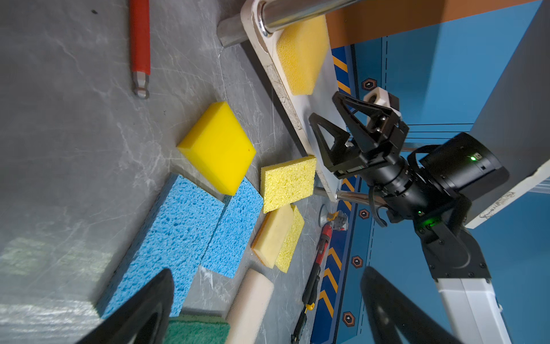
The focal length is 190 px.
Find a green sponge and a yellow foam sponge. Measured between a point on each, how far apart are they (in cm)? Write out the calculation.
Green sponge: at (190, 328), depth ~ 21.7 cm
Yellow foam sponge: at (216, 146), depth ~ 21.4 cm
Difference in the image plane ~ 19.4 cm
Depth difference = 21.7 - 21.4 = 0.3 cm
Total distance = sqrt(difference in the image plane**2 + depth difference**2) = sqrt(19.4**2 + 0.3**2) = 19.4 cm
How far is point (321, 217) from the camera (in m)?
0.652
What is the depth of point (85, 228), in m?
0.148
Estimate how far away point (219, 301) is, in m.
0.283
